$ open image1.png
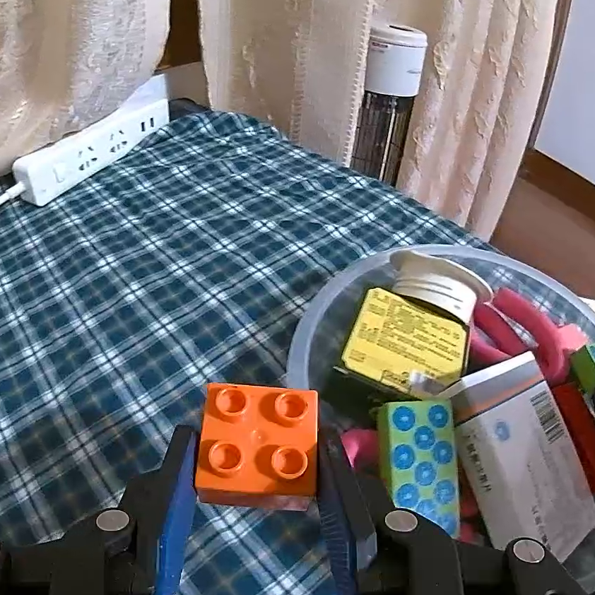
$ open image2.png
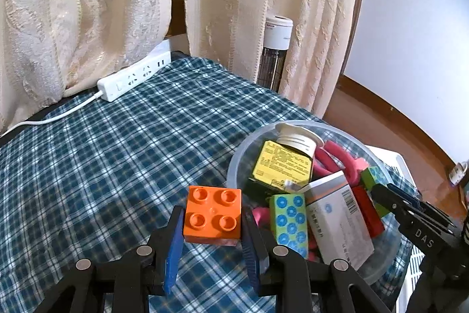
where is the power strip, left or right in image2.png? left
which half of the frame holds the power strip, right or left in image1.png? left
